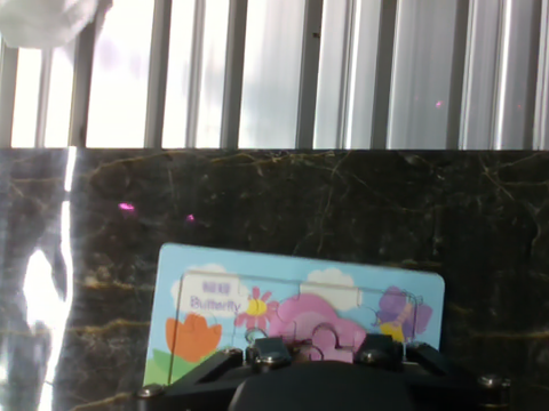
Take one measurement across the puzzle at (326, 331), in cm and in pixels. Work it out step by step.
Physical size ≈ 14.7 cm
Endpoints: (154, 313), (438, 344)
Apparent size = √((438 − 154)² + (344 − 313)²) = 286 px
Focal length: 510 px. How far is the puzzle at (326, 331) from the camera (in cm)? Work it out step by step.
Depth = focal length × physical size / apparent size = 510 × 14.7 / 286 = 26.2 cm
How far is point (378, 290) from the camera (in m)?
0.267
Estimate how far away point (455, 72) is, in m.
0.276
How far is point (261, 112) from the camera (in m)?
0.275
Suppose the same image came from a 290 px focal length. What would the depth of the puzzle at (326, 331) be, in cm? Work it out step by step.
Depth = focal length × physical size / apparent size = 290 × 14.7 / 286 = 14.9 cm
